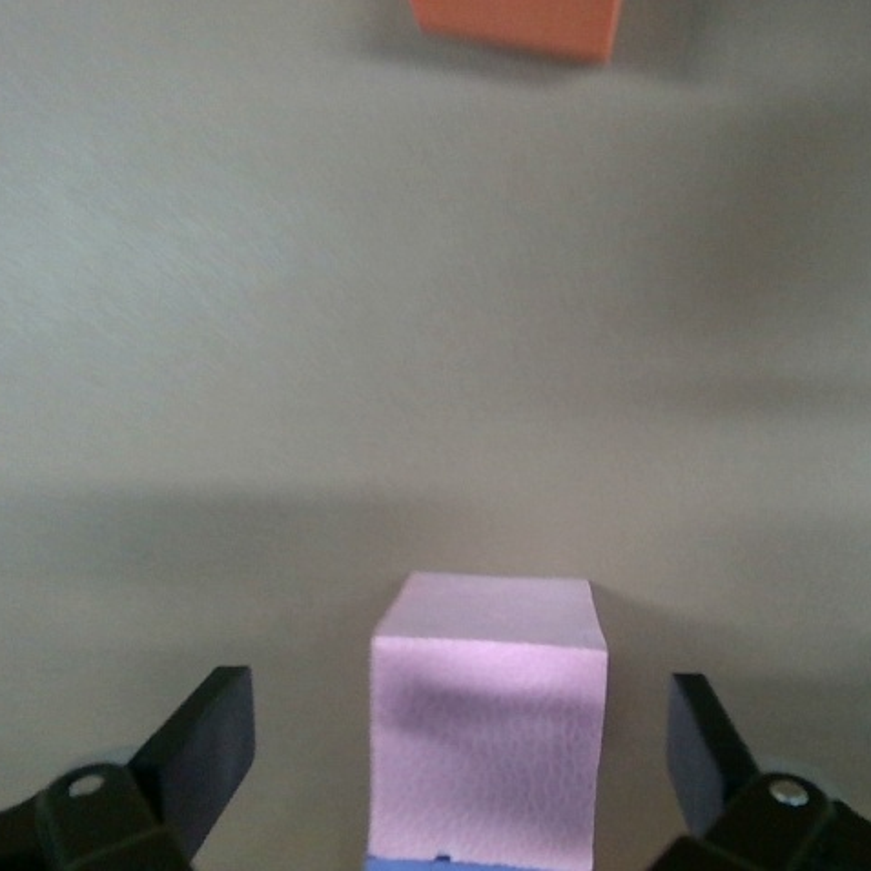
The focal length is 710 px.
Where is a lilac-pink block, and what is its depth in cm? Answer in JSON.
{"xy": [487, 662], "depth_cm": 17.8}
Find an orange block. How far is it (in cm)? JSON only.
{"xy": [571, 28], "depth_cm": 20.8}
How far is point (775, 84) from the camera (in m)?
0.218
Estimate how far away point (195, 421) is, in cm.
23.6
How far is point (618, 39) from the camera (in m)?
0.220
